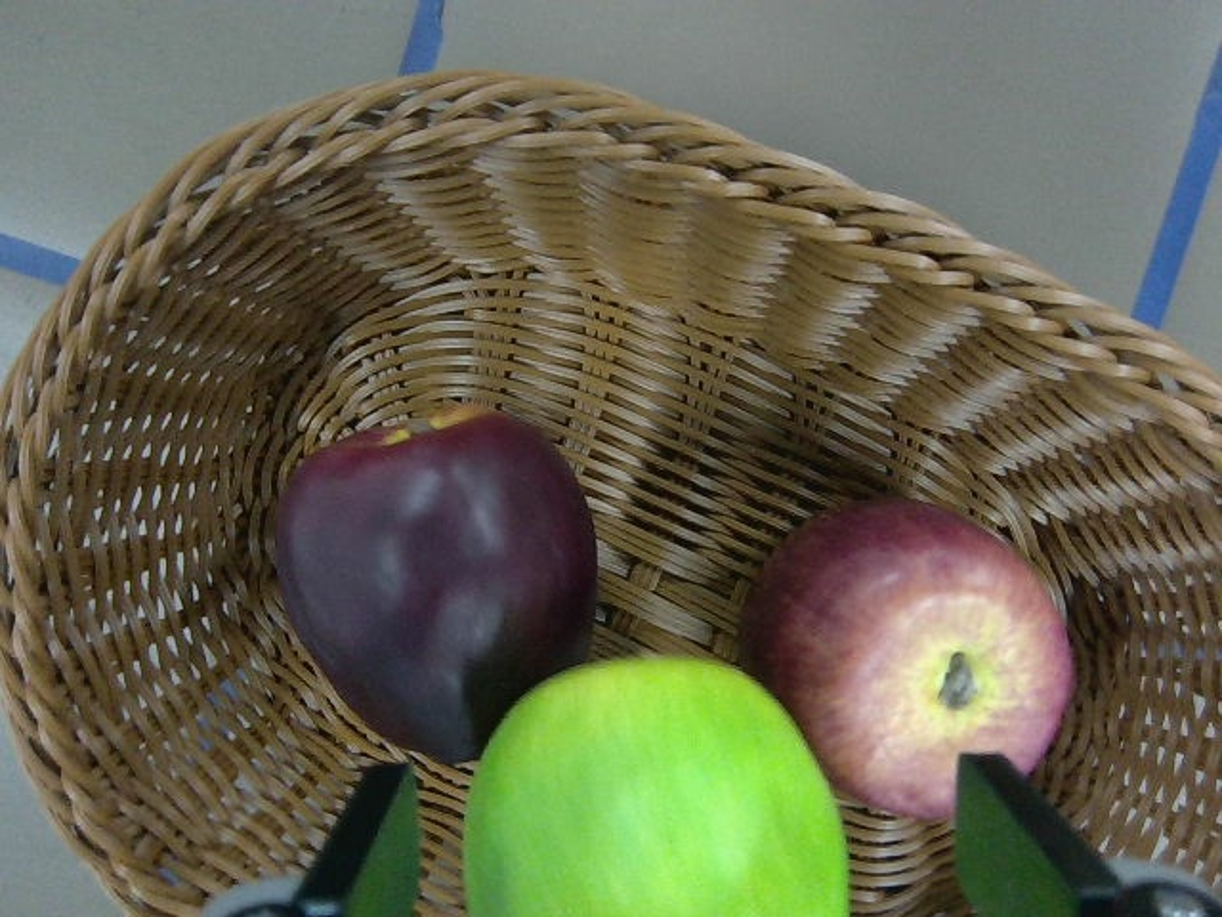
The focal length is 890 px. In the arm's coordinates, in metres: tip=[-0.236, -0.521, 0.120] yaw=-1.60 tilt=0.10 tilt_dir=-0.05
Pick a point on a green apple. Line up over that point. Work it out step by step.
Green apple: at (646, 788)
Spot straight below the gripper: (680, 780)
Offset right in the picture: about -0.007 m
Offset up in the picture: about 0.003 m
Picture right, in the arm's axes = (cos(yaw), sin(yaw)) = (cos(-1.60), sin(-1.60)) = (-0.029, -1.000)
Picture up, in the arm's axes = (-sin(yaw), cos(yaw)) = (1.000, -0.029)
Move = offset right * picture right + offset up * picture up = -0.007 * (-0.029, -1.000) + 0.003 * (1.000, -0.029) = (0.003, 0.007) m
New position = tip + move = (-0.236, -0.521) + (0.003, 0.007) = (-0.233, -0.514) m
Distance to move = sqrt(0.003^2 + 0.007^2) = 0.008 m
Lined up to begin with (within 0.02 m)? 0.008 < 0.02, so yes
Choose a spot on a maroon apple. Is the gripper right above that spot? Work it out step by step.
Maroon apple: at (440, 558)
Spot straight below the gripper: (680, 780)
Offset right in the picture: about -0.049 m
Offset up in the picture: about 0.038 m
Picture right, in the arm's axes = (cos(yaw), sin(yaw)) = (cos(-1.60), sin(-1.60)) = (-0.029, -1.000)
Picture up, in the arm's axes = (-sin(yaw), cos(yaw)) = (1.000, -0.029)
Move = offset right * picture right + offset up * picture up = -0.049 * (-0.029, -1.000) + 0.038 * (1.000, -0.029) = (0.039, 0.048) m
New position = tip + move = (-0.236, -0.521) + (0.039, 0.048) = (-0.197, -0.473) m
Distance to move = sqrt(0.039^2 + 0.048^2) = 0.062 m
Lined up (within 0.02 m)? 0.062 >= 0.02, so no
